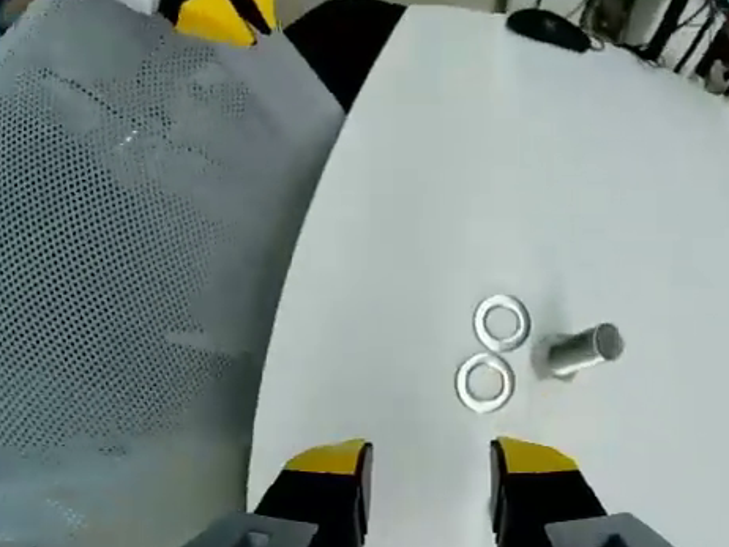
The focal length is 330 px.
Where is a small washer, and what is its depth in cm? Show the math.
Position in the image: (499, 301)
Opposite edges: (501, 295), (501, 352)
Span in the image = 352 - 295 = 57 px
Real span ≈ 3.6 cm
Depth = focal length × real span / span in the image = 330 × 3.6 / 57 = 20.8 cm
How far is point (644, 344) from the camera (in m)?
0.197
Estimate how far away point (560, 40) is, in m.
0.303
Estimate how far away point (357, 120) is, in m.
0.260
